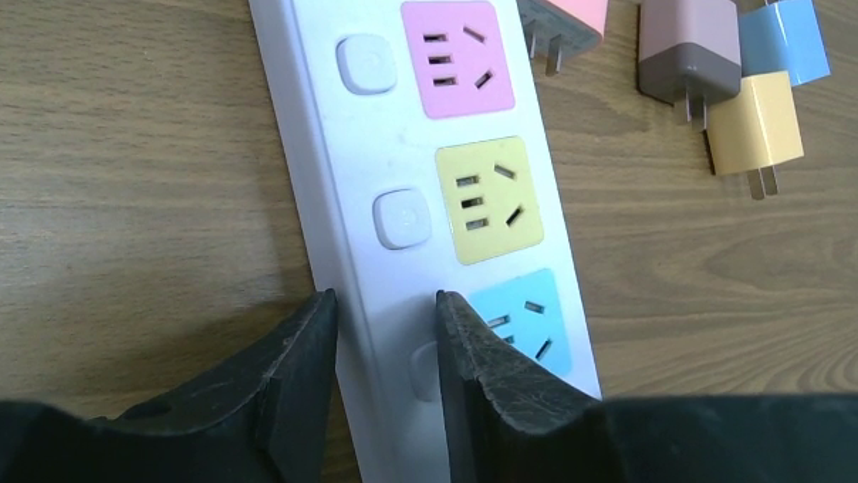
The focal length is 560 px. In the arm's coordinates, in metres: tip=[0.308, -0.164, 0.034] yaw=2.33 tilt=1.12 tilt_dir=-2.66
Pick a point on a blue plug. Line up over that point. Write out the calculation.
Blue plug: pixel (787, 39)
Spot straight below the gripper: (385, 301)
Offset right in the image ≈ 0.214 m
Offset up in the image ≈ 0.130 m
Image right, in the arm's axes = (cos(yaw), sin(yaw)) = (cos(2.33), sin(2.33)) = (-0.688, 0.725)
Image up, in the arm's axes = (-sin(yaw), cos(yaw)) = (-0.725, -0.688)
Move = offset right × image right + offset up × image up = 0.214 × (-0.688, 0.725) + 0.130 × (-0.725, -0.688) = (-0.241, 0.066) m
New position = tip + move = (0.308, -0.164) + (-0.241, 0.066) = (0.067, -0.098) m
Length of the move = √((-0.241)² + 0.066²) = 0.250 m
Lined up before the move (within 0.02 m)? 0.250 ≥ 0.02, so no
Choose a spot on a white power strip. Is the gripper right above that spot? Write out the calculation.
White power strip: pixel (304, 63)
Spot straight below the gripper: (385, 301)
Offset right in the image ≈ -0.027 m
Offset up in the image ≈ 0.059 m
Image right, in the arm's axes = (cos(yaw), sin(yaw)) = (cos(2.33), sin(2.33)) = (-0.688, 0.725)
Image up, in the arm's axes = (-sin(yaw), cos(yaw)) = (-0.725, -0.688)
Move = offset right × image right + offset up × image up = -0.027 × (-0.688, 0.725) + 0.059 × (-0.725, -0.688) = (-0.024, -0.060) m
New position = tip + move = (0.308, -0.164) + (-0.024, -0.060) = (0.284, -0.224) m
Length of the move = √((-0.024)² + (-0.060)²) = 0.065 m
Lined up (within 0.02 m)? 0.065 ≥ 0.02, so no
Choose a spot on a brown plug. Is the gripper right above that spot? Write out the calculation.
Brown plug: pixel (688, 34)
Spot straight below the gripper: (385, 301)
Offset right in the image ≈ 0.136 m
Offset up in the image ≈ 0.112 m
Image right, in the arm's axes = (cos(yaw), sin(yaw)) = (cos(2.33), sin(2.33)) = (-0.688, 0.725)
Image up, in the arm's axes = (-sin(yaw), cos(yaw)) = (-0.725, -0.688)
Move = offset right × image right + offset up × image up = 0.136 × (-0.688, 0.725) + 0.112 × (-0.725, -0.688) = (-0.175, 0.022) m
New position = tip + move = (0.308, -0.164) + (-0.175, 0.022) = (0.133, -0.142) m
Length of the move = √((-0.175)² + 0.022²) = 0.176 m
Lined up (within 0.02 m)? 0.176 ≥ 0.02, so no
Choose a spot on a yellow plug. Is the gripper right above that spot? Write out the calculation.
Yellow plug: pixel (755, 122)
Spot straight below the gripper: (385, 301)
Offset right in the image ≈ 0.185 m
Offset up in the image ≈ 0.083 m
Image right, in the arm's axes = (cos(yaw), sin(yaw)) = (cos(2.33), sin(2.33)) = (-0.688, 0.725)
Image up, in the arm's axes = (-sin(yaw), cos(yaw)) = (-0.725, -0.688)
Move = offset right × image right + offset up × image up = 0.185 × (-0.688, 0.725) + 0.083 × (-0.725, -0.688) = (-0.187, 0.077) m
New position = tip + move = (0.308, -0.164) + (-0.187, 0.077) = (0.121, -0.087) m
Length of the move = √((-0.187)² + 0.077²) = 0.202 m
Lined up (within 0.02 m)? 0.202 ≥ 0.02, so no
